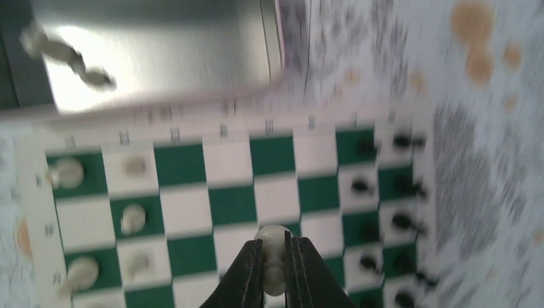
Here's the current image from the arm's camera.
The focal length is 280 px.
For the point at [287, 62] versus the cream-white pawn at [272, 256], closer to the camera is the cream-white pawn at [272, 256].
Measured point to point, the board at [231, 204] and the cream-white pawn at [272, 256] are 0.141 metres apart.
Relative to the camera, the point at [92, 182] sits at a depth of 0.205 metres.
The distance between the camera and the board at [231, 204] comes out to 0.225 metres.
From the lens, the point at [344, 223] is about 0.244 metres away.
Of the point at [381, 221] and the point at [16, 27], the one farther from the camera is the point at [381, 221].
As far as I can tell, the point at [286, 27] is 0.224 metres from the camera.
